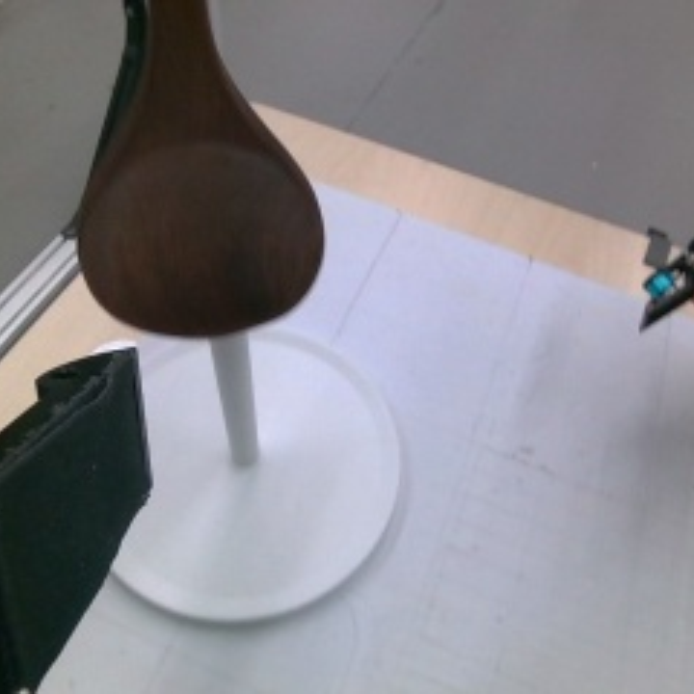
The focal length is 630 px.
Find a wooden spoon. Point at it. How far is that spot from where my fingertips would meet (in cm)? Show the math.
Where the fingertips would meet: pixel (415, 388), depth ~ 11.4 cm
Wooden spoon: pixel (189, 203), depth ~ 19.1 cm
Ahead = object depth - fingertip depth = 19.1 - 11.4 = 7.7 cm
Right of the fingertips ~ -6.2 cm
Down from the fingertips ~ -5.1 cm
Total distance = sqrt(ahead**2 + right**2 + down**2) = sqrt(7.7**2 + (-6.2)**2 + (-5.1)**2) = 11.1 cm
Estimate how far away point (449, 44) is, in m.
1.896
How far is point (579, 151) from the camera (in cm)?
167.9
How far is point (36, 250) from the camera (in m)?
1.285
